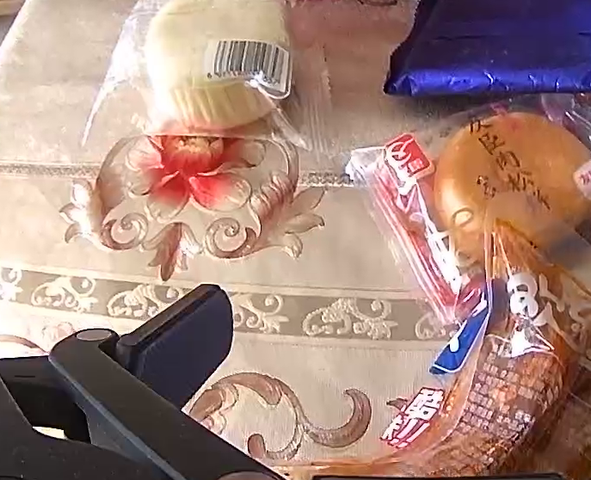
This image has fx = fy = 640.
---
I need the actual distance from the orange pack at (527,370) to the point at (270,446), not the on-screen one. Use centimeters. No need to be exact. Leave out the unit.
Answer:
8
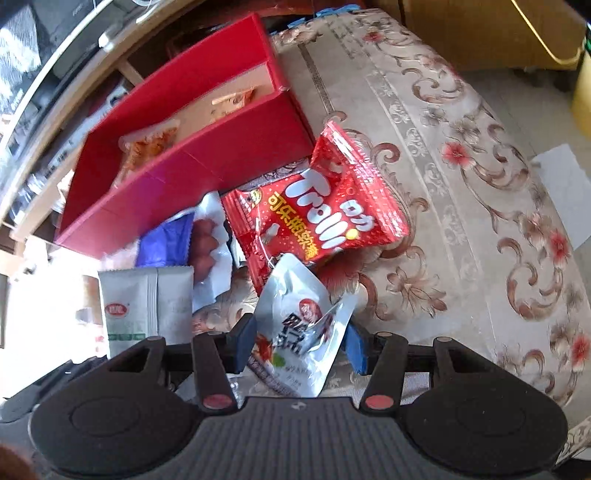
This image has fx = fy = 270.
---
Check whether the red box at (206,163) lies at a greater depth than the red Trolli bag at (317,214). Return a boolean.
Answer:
True
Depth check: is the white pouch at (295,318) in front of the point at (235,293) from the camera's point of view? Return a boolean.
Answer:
True
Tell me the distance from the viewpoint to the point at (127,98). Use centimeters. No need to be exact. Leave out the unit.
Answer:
26
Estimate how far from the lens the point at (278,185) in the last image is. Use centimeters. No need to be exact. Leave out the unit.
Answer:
15
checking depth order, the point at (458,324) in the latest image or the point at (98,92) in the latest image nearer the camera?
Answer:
point at (458,324) in the latest image
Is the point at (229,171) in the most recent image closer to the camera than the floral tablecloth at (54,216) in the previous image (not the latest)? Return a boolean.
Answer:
True
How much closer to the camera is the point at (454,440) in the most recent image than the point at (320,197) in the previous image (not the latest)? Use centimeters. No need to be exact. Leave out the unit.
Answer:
19
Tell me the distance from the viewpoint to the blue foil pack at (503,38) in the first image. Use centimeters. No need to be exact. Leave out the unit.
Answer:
22
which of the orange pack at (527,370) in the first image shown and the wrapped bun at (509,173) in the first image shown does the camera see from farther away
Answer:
wrapped bun
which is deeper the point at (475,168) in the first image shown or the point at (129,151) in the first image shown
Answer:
point at (129,151) in the first image shown
